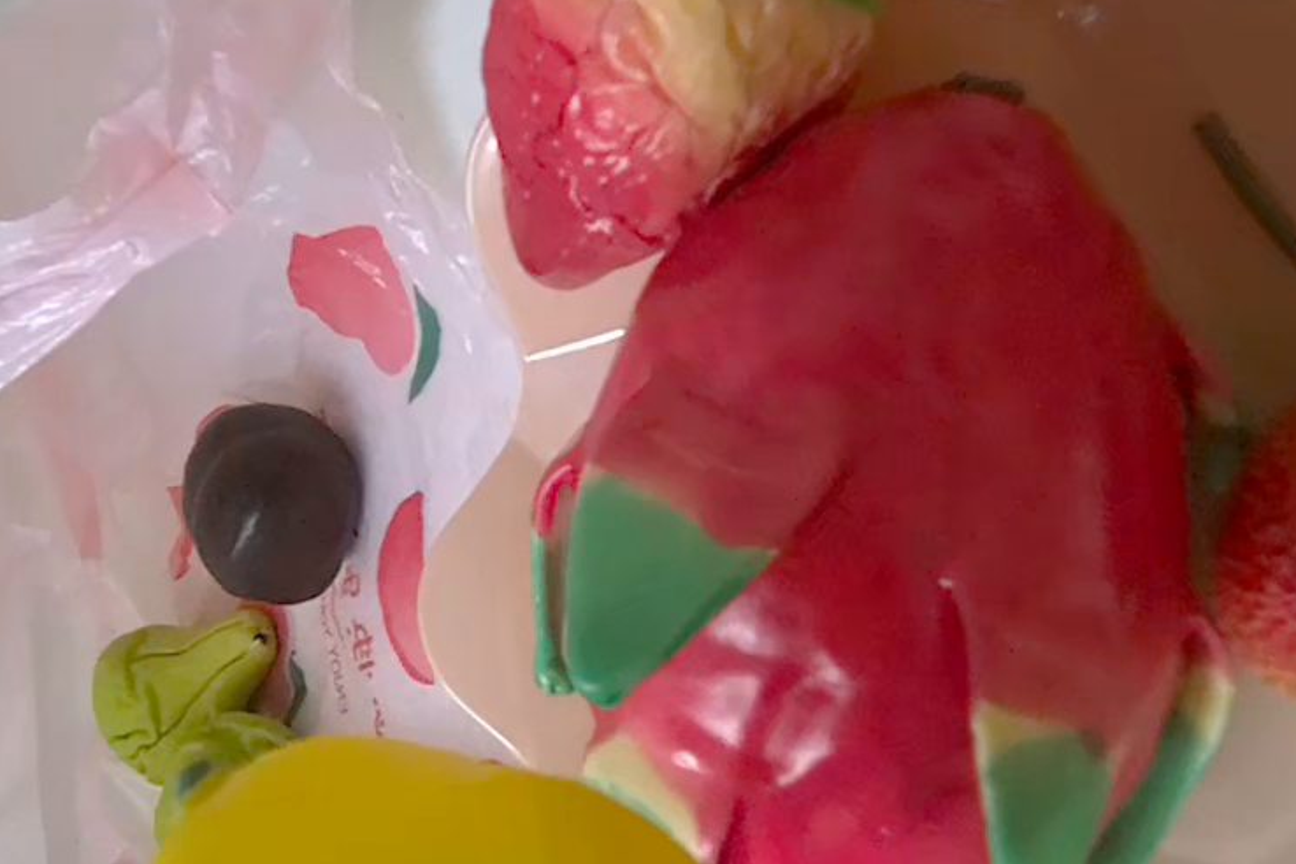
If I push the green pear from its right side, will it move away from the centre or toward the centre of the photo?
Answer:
away from the centre
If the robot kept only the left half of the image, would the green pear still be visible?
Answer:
yes
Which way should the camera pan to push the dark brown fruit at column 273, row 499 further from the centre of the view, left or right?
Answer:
right
